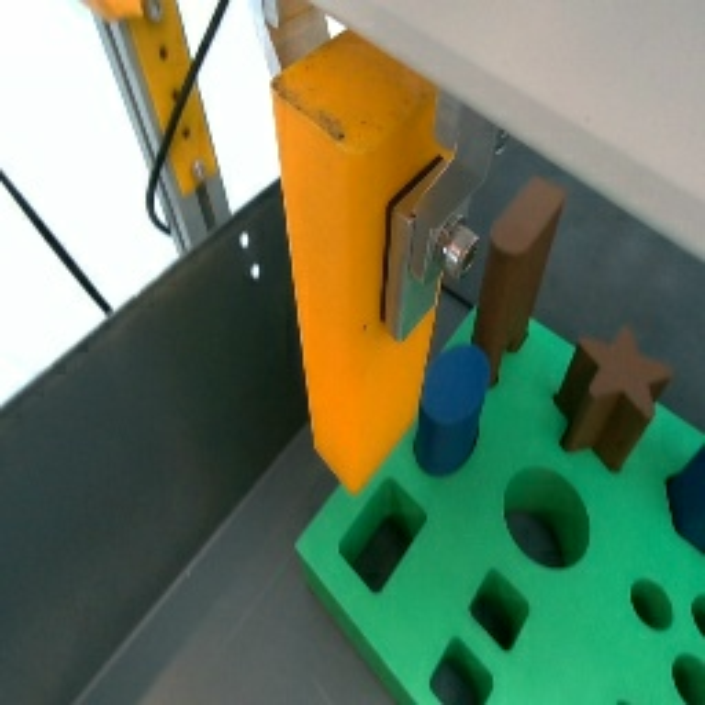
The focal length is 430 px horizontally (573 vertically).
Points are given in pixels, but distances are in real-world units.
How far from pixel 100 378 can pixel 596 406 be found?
0.298 meters

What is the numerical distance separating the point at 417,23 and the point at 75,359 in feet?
0.770

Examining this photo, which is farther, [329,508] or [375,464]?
[329,508]

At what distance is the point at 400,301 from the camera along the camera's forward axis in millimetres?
142

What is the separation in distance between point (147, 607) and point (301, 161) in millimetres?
286

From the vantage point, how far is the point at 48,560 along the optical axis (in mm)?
250

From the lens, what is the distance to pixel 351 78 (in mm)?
111

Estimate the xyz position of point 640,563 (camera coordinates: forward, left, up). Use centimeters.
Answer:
(25.5, -17.7, -9.5)

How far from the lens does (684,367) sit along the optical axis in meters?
0.334

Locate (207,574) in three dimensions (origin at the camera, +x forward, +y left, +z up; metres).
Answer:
(0.316, 0.101, -0.123)

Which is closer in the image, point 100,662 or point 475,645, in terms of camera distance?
point 475,645

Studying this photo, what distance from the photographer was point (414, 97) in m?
0.109

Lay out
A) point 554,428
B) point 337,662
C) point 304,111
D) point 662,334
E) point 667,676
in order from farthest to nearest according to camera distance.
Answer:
point 662,334
point 554,428
point 337,662
point 667,676
point 304,111

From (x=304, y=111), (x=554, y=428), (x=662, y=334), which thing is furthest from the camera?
(x=662, y=334)

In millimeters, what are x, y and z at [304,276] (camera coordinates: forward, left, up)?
(151, 14, 20)

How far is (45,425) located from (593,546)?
0.324 metres

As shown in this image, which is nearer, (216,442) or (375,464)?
(375,464)

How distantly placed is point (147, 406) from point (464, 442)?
203 mm

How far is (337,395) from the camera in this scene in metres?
0.180

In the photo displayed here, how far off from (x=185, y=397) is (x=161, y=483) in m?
0.047

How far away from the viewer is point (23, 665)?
253 millimetres

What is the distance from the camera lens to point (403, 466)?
0.970 ft

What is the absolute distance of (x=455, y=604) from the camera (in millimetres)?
250
